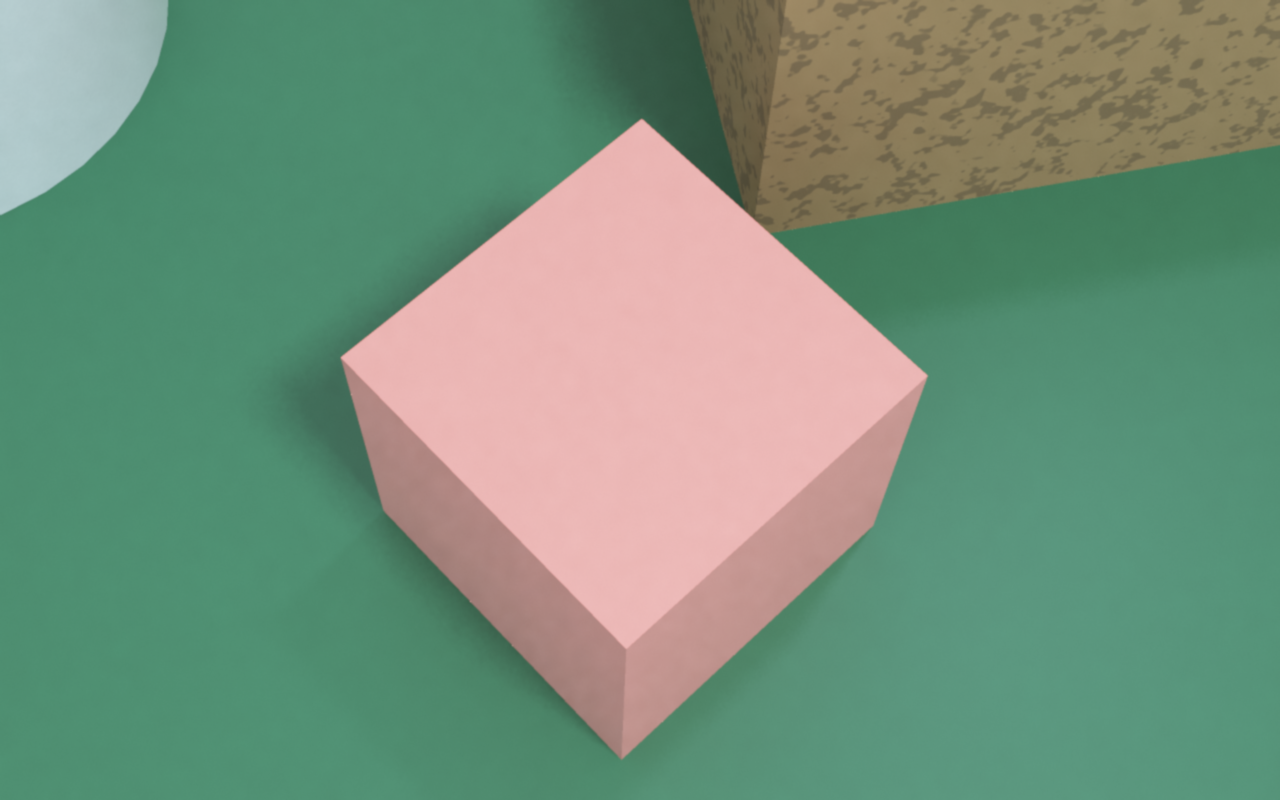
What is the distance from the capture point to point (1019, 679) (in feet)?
0.872

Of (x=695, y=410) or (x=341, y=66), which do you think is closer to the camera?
(x=695, y=410)

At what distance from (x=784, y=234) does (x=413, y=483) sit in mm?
81

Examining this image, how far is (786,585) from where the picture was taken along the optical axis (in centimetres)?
25.8

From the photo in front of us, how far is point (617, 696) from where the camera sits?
23.5 centimetres

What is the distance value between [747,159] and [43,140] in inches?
4.20

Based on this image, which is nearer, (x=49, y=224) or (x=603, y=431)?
(x=603, y=431)

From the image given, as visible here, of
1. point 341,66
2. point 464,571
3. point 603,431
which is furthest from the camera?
point 341,66

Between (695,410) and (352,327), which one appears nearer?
(695,410)

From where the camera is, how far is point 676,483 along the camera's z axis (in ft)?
0.731

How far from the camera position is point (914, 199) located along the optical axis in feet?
0.968

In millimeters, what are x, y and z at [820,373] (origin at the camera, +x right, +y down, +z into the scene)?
(22, -3, 229)

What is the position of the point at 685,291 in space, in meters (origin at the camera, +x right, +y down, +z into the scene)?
(0.006, -0.013, 0.234)

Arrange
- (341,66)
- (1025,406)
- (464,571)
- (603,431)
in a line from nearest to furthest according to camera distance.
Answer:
(603,431)
(464,571)
(1025,406)
(341,66)

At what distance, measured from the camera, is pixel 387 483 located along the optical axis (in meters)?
0.259

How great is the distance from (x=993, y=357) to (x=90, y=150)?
5.67 inches

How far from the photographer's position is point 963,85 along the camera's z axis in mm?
268

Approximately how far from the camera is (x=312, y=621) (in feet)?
0.877

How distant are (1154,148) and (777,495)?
4.34 inches

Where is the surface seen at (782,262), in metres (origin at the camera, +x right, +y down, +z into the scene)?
(0.018, -0.017, 0.236)

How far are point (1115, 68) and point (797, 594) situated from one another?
88mm

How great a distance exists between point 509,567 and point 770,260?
50mm

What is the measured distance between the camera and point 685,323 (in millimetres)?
232
